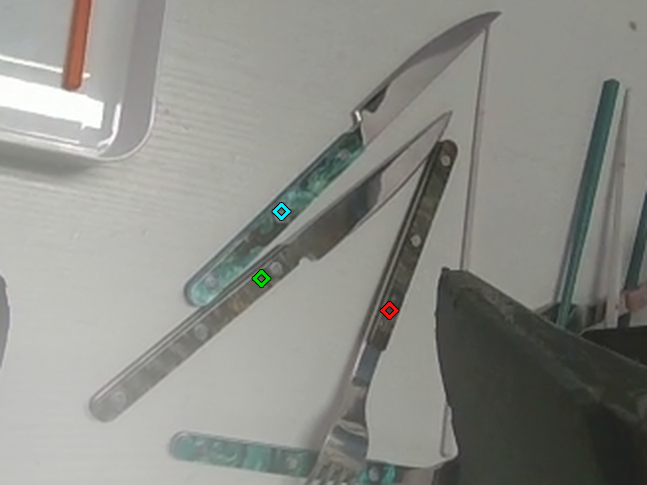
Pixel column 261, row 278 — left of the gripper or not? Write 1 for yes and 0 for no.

0

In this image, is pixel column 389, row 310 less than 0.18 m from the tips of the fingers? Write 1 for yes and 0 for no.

0

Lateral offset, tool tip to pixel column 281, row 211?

0.021 m right

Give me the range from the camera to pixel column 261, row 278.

approximately 0.357 m

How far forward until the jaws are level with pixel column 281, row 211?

approximately 0.143 m

